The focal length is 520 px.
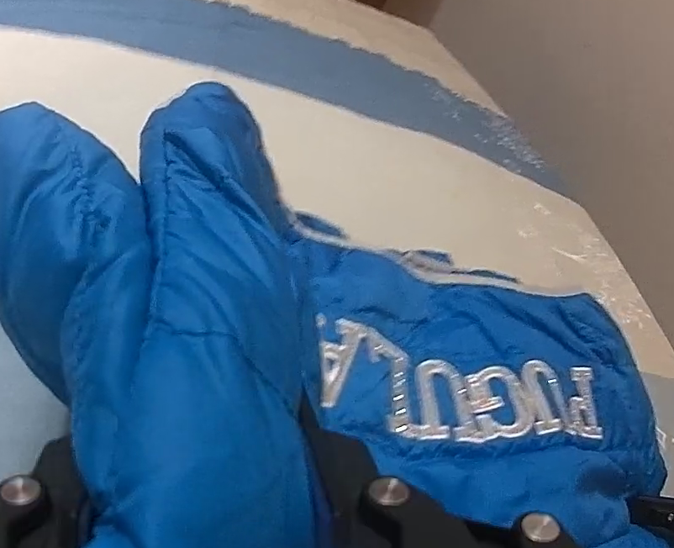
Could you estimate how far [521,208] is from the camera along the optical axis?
0.61 m

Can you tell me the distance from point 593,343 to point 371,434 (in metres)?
0.22

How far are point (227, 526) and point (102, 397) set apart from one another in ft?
0.10

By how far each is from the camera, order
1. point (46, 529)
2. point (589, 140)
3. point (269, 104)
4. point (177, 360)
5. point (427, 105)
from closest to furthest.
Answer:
point (46, 529) < point (177, 360) < point (269, 104) < point (427, 105) < point (589, 140)

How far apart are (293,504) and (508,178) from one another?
647 millimetres

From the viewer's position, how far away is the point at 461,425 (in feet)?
0.85

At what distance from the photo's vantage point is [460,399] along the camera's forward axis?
10.69 inches

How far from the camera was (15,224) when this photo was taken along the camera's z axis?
101 millimetres

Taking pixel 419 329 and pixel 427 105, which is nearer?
pixel 419 329

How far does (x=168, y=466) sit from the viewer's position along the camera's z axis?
69 mm

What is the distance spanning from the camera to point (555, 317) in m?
0.36

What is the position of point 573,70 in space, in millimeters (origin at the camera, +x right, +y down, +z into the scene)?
(768, -605, 1398)

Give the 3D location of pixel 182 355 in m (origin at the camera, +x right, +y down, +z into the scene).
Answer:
(-0.026, 0.014, 0.083)

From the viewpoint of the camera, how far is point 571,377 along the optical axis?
1.052 feet

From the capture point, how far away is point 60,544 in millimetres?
61

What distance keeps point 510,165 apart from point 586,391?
0.46 metres

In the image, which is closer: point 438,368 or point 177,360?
point 177,360

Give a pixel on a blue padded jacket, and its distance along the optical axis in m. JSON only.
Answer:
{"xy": [204, 358], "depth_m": 0.085}
